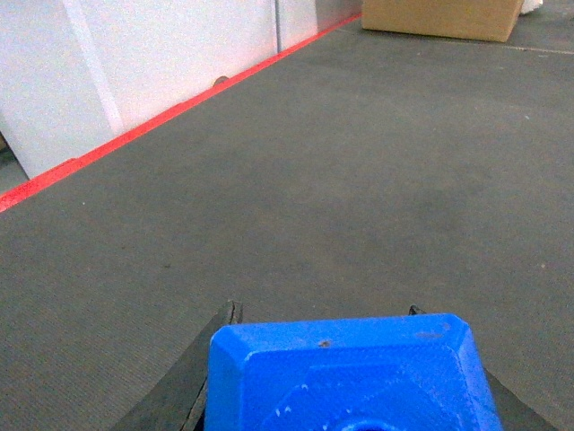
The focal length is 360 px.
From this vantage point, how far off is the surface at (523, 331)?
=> 0.324 m
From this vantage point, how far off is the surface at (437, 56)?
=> 0.988 m
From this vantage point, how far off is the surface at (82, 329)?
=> 0.337 m
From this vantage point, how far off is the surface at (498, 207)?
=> 0.467 m
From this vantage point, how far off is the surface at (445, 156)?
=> 0.572 m
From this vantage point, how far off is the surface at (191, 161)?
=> 0.588 m
